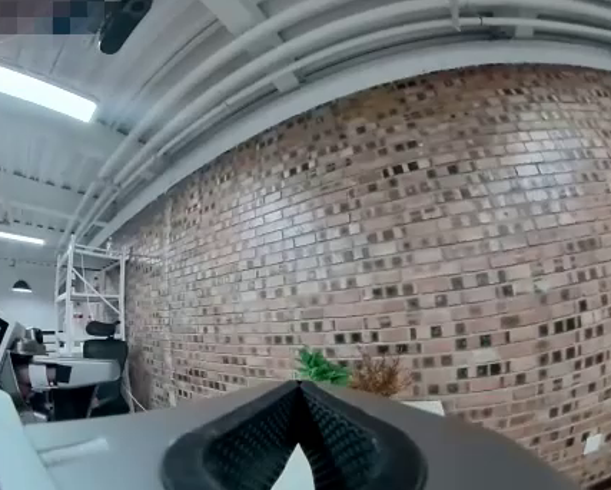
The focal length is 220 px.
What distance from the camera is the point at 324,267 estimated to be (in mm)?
1000

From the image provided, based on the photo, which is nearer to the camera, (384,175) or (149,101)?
(384,175)

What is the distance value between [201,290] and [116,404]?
1.173 meters

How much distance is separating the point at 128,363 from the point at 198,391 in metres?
1.241

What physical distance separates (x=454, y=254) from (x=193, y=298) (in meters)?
1.506

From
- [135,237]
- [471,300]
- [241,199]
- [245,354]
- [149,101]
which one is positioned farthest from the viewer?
[135,237]

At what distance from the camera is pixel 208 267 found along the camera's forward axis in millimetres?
1338

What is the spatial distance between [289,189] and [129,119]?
182.2 cm

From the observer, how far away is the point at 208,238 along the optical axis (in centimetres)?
139.6

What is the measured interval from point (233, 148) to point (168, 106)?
1.766ft

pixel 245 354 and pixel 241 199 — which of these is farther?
pixel 241 199

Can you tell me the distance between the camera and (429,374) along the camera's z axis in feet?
2.288

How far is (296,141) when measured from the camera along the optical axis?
1253mm

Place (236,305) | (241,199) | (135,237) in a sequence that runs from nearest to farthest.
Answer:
1. (236,305)
2. (241,199)
3. (135,237)

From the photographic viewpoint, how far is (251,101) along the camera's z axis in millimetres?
1488

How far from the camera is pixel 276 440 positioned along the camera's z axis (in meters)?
0.069

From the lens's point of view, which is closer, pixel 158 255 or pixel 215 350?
pixel 215 350

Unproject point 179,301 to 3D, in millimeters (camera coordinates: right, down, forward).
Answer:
(-921, 392, 1410)

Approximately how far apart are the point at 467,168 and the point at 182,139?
211.1cm

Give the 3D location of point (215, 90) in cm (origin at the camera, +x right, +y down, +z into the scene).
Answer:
(-54.1, -96.3, 116.9)

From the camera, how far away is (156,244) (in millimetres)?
1708

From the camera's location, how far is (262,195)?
1.266 meters

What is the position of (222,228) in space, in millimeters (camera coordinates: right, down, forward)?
(-531, -114, 1353)
